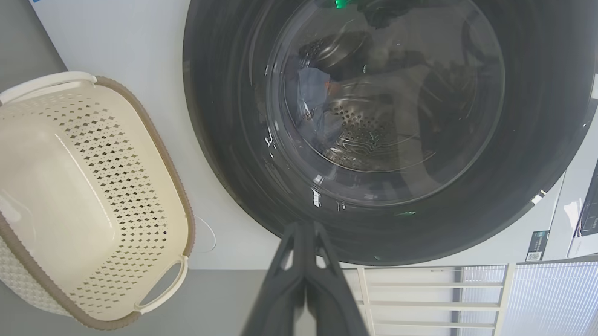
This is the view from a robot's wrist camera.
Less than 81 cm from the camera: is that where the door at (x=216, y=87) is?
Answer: yes
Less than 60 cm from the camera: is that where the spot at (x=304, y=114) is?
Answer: yes
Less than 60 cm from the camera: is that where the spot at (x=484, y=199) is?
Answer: yes
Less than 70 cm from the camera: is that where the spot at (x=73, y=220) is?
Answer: yes
